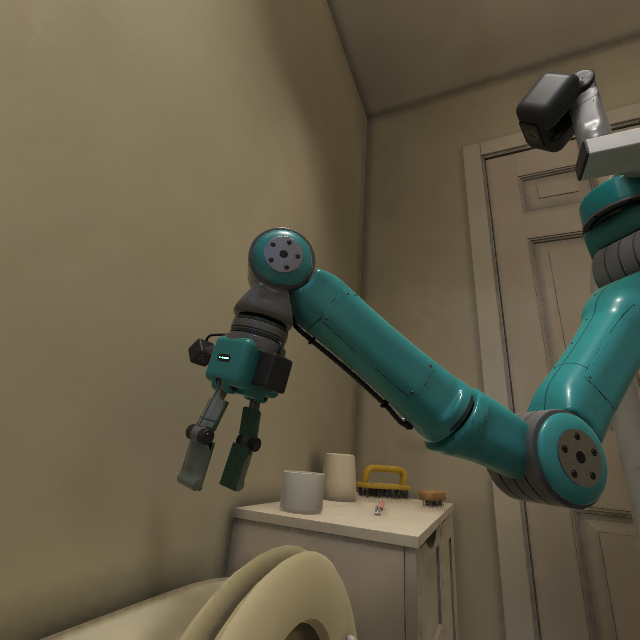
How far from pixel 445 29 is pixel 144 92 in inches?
53.85

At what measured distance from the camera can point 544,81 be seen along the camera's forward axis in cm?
59.7

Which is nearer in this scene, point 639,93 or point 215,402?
point 215,402

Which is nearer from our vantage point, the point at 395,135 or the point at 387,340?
the point at 387,340

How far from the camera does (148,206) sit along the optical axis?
0.496 metres

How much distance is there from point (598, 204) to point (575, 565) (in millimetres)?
857

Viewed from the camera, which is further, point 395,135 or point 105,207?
point 395,135

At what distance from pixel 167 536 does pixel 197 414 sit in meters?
0.162

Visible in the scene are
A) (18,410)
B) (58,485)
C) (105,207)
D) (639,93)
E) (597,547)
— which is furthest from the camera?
(639,93)

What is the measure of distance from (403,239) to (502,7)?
87.4 cm

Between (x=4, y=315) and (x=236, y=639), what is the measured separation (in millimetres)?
335

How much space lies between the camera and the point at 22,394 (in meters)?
0.343

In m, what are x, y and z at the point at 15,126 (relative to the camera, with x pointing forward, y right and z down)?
(0.355, -0.301, -0.191)

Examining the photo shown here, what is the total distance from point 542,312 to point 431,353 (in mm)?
361

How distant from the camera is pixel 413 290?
132.2 centimetres

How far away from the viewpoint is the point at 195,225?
58.0cm

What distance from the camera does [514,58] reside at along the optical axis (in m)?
1.439

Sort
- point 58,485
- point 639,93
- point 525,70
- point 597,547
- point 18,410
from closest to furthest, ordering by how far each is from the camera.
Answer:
1. point 18,410
2. point 58,485
3. point 597,547
4. point 639,93
5. point 525,70

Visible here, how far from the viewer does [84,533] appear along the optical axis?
385mm

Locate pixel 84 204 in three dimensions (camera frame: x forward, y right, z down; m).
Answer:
(0.413, -0.271, -0.133)

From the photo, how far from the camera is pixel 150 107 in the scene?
0.513 m

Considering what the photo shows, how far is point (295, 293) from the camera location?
1.291 feet

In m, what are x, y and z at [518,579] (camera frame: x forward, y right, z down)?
(0.909, 0.503, 0.658)
